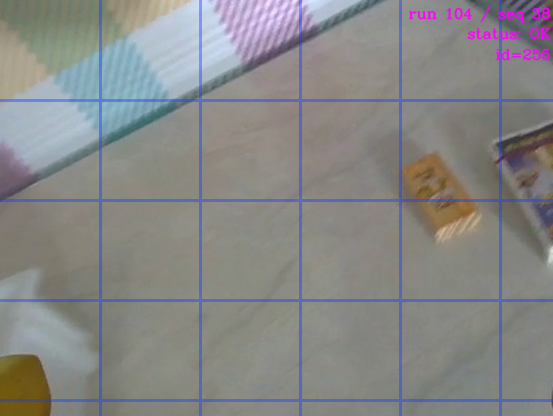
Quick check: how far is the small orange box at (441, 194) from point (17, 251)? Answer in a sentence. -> From the small orange box at (441, 194) to point (17, 251) it is 385 millimetres.
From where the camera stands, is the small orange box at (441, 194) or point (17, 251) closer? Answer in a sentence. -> The nearer to the camera, of the small orange box at (441, 194) and point (17, 251), is the small orange box at (441, 194).
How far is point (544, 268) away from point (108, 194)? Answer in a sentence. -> The segment joining point (544, 268) and point (108, 194) has a length of 371 millimetres.
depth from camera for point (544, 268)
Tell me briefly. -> The photo places point (544, 268) at a depth of 284 millimetres.
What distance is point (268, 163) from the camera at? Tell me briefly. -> The range from the camera to point (268, 163) is 427 millimetres.
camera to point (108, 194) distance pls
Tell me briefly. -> Point (108, 194) has a depth from the camera of 485 millimetres.
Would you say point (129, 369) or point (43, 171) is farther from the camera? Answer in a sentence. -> Between point (129, 369) and point (43, 171), the object deeper in the scene is point (43, 171).
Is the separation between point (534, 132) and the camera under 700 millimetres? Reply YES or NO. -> YES.
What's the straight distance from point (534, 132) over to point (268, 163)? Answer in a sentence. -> The real-world distance between point (534, 132) and point (268, 163) is approximately 203 millimetres.
